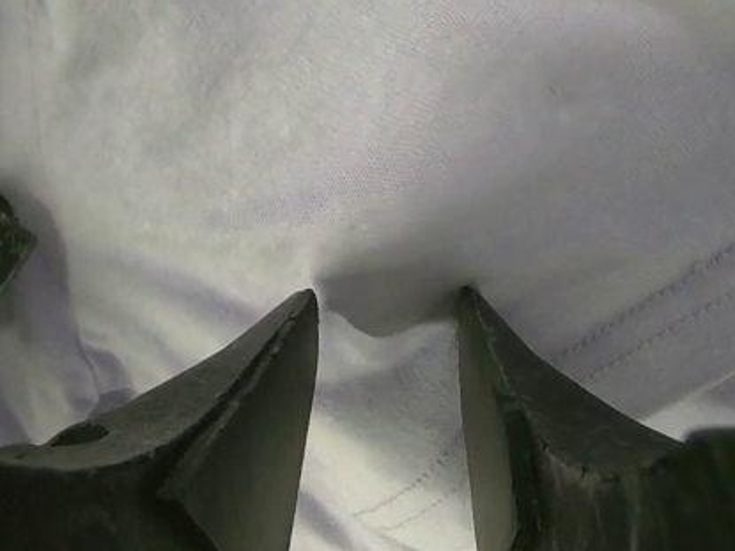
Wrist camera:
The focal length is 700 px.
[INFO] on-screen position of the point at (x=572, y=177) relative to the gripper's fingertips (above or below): above
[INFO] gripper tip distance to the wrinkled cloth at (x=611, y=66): 7 centimeters
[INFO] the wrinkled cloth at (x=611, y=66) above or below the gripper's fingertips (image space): above
